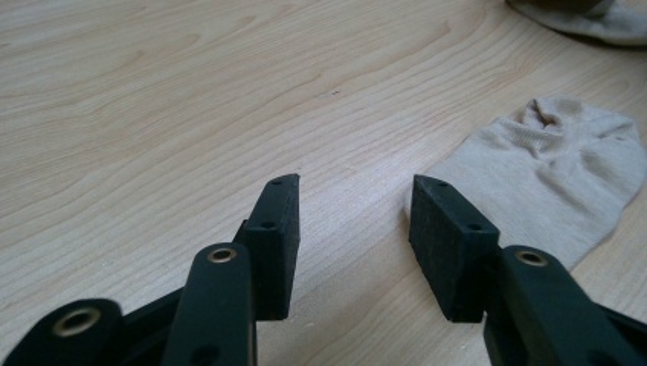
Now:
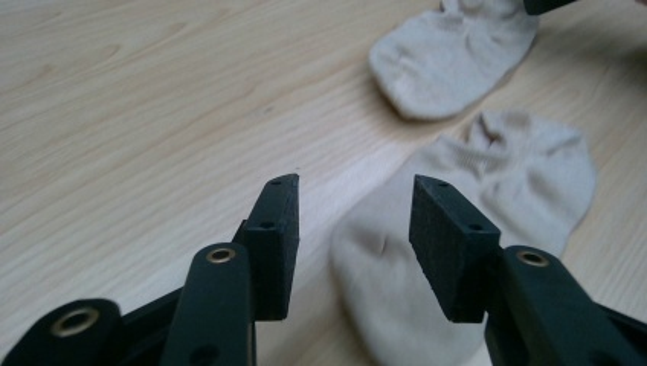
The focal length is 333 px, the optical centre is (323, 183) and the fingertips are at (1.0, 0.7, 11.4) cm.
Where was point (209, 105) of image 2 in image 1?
[283, 87]
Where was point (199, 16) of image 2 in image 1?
[265, 10]
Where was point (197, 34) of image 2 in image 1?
[266, 26]
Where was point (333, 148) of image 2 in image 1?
[398, 126]
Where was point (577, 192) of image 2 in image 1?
[630, 171]
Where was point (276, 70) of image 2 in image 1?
[341, 59]
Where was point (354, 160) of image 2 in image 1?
[418, 137]
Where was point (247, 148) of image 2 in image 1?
[319, 125]
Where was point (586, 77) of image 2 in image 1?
[635, 72]
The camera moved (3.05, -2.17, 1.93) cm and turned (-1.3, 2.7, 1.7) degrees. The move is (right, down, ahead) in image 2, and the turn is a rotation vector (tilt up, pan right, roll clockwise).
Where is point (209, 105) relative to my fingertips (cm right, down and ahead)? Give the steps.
Match in image 1: (283, 87)
Lens distortion: small
With the camera's turn undone = (283, 87) rotated by (1.3, -2.7, -1.7) degrees = (264, 80)
Disparity in x = 264 - 209 = 55 px
Pixels from centre = 264 - 323 = -59 px
Depth = (focal length · move right - pixels from centre · move ahead) / disparity = (333 · 3.05 - (-59) · 1.93) / 55 = (1015.65 - (-113.87)) / 55 = 1129.52 / 55 = 20.5 cm
Right of the camera = (x - centre x) · depth / focal length = (209 - 323) · 20.5 / 333 = -7.0 cm
Down from the camera = (y - centre y) · depth / focal length = (105 - 183) · 20.5 / 333 = -4.8 cm
Offset = (right, down, depth) - fingertips = (-7.0, -4.8, 20.5) - (1.0, 0.7, 11.4) = (-8.0, -5.5, 9.1) cm
Would the fingertips close on that exact spot? no
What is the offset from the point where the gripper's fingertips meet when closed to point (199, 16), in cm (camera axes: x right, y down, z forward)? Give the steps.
Match in image 1: (265, 10)
Lens distortion: small
With the camera's turn undone = (265, 10) rotated by (1.3, -2.7, -1.7) degrees = (243, 1)
Disparity in x = 243 - 199 = 44 px
Pixels from centre = 243 - 323 = -80 px
Depth = (focal length · move right - pixels from centre · move ahead) / disparity = (333 · 3.05 - (-80) · 1.93) / 44 = (1015.65 - (-154.4)) / 44 = 1170.05 / 44 = 26.6 cm
Right of the camera ≈ -10.1 cm
Down from the camera ≈ -13.5 cm
Offset = (right, down, depth) - fingertips = (-10.1, -13.5, 26.6) - (1.0, 0.7, 11.4) = (-11.1, -14.2, 15.2) cm
Would the fingertips close on that exact spot? no
